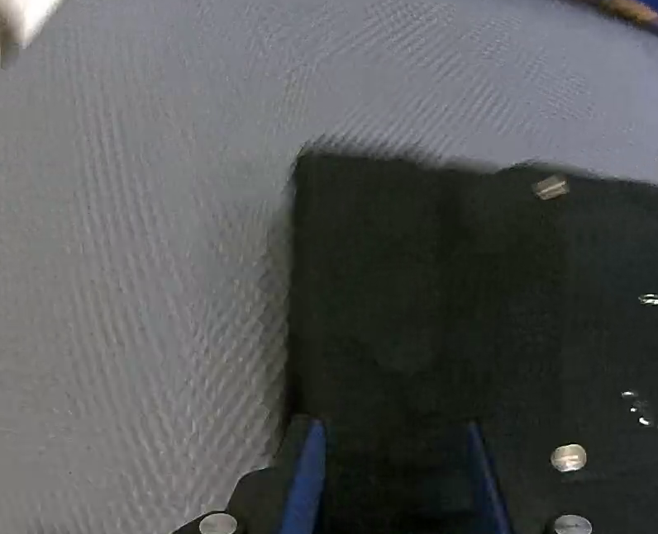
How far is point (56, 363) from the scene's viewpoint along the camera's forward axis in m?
0.163

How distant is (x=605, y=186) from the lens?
18.4 centimetres

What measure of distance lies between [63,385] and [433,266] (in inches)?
5.29

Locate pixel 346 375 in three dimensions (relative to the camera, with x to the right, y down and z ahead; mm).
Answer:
(5, 31, 142)

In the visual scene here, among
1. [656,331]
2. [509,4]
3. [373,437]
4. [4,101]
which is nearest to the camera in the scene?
[373,437]

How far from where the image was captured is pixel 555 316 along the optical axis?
0.151m

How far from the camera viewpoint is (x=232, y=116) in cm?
23.8

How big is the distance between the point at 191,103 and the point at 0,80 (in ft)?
0.445

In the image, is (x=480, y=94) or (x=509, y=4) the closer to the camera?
(x=480, y=94)

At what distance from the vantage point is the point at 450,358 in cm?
14.4

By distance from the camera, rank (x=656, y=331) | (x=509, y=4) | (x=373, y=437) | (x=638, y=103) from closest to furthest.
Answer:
(x=373, y=437)
(x=656, y=331)
(x=638, y=103)
(x=509, y=4)

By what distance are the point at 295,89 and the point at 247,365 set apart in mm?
151

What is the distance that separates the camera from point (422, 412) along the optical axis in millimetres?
135

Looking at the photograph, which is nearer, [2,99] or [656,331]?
[656,331]

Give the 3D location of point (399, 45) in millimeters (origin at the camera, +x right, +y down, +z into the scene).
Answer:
(40, -136, 288)

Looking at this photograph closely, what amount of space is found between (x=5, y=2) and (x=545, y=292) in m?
0.365

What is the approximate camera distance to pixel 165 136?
0.226 meters

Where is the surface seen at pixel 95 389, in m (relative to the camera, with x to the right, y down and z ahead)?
(-0.082, 0.041, 0.159)

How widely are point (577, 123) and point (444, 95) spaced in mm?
85

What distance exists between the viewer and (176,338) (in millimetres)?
173

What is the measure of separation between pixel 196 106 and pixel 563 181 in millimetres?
174

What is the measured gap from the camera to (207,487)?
14.6 centimetres

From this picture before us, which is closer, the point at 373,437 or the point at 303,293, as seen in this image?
the point at 373,437
